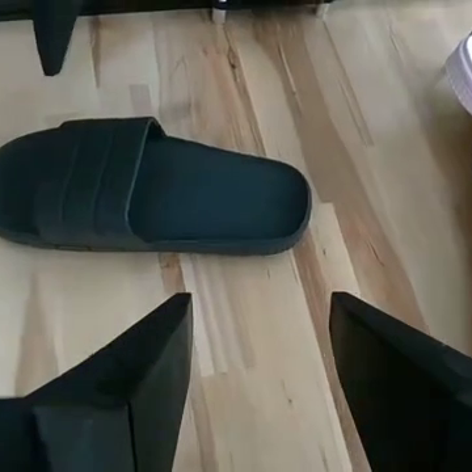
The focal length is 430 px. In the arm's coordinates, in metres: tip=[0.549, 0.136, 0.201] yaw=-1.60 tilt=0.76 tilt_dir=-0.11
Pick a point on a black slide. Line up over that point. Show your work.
Black slide: at (92, 185)
Where the gripper would land: (217, 375)
Gap right in the picture ≈ -0.085 m
Gap up in the picture ≈ 0.111 m
Picture right, in the arm's axes = (cos(yaw), sin(yaw)) = (cos(-1.60), sin(-1.60)) = (-0.029, -1.000)
Picture up, in the arm's axes = (-sin(yaw), cos(yaw)) = (1.000, -0.029)
Move = gap right · picture right + gap up · picture up = -0.085 · (-0.029, -1.000) + 0.111 · (1.000, -0.029) = (0.113, 0.082) m
Target = tip + move = (0.549, 0.136) + (0.113, 0.082) = (0.662, 0.218) m
Distance to move = √(0.113² + 0.082²) = 0.140 m
Already lined up (within 0.02 m)? 0.140 ≥ 0.02, so no
